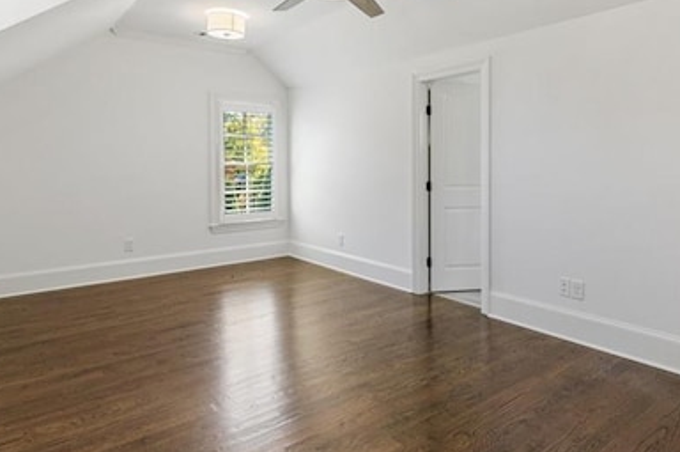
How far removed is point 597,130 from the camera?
9.74ft

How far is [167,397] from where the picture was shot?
270 centimetres

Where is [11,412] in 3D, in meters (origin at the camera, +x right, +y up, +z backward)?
(-1.68, -0.93, -2.62)

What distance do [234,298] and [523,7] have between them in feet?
11.7

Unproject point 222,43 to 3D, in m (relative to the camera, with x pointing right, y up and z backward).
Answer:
(-1.44, 2.27, -5.43)

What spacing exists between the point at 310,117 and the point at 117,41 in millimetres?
2310

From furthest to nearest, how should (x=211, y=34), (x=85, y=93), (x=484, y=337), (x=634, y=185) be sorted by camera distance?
(x=85, y=93)
(x=211, y=34)
(x=484, y=337)
(x=634, y=185)

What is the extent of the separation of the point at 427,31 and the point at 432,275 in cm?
235

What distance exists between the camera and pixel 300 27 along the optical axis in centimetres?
460

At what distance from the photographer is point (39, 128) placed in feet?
15.3

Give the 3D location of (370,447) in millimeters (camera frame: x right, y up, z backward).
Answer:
(152, -971, -2171)

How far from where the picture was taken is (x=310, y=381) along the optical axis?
9.26ft

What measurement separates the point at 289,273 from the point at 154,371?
248 centimetres

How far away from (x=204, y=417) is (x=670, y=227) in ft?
9.52

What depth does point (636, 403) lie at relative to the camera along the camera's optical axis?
8.00 ft

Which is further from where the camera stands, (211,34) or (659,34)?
(211,34)

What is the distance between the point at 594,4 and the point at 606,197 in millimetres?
1323

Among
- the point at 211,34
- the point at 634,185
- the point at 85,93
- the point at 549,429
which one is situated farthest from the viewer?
the point at 85,93

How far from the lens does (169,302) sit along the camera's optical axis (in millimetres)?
4417

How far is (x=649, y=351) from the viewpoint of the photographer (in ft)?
9.40

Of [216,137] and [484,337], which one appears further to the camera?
[216,137]

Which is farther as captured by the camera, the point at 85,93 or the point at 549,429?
the point at 85,93

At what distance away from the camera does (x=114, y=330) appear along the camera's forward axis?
3.74 meters
